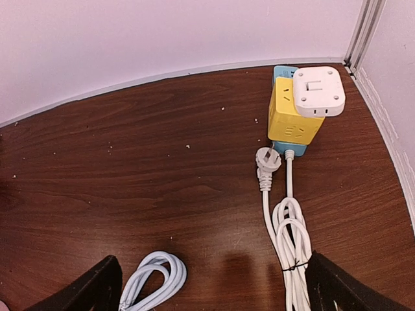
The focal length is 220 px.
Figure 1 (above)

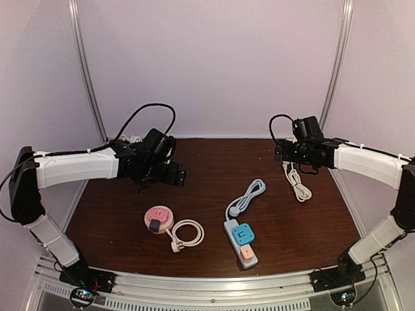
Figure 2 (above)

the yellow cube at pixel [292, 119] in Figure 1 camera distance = 23 cm
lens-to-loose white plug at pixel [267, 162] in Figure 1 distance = 27 cm
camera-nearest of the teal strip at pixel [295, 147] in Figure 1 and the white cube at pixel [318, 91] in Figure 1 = the white cube
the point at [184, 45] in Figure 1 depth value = 38 cm
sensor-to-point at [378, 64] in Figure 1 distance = 34 cm
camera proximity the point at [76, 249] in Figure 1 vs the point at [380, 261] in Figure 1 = the point at [380, 261] in Figure 1
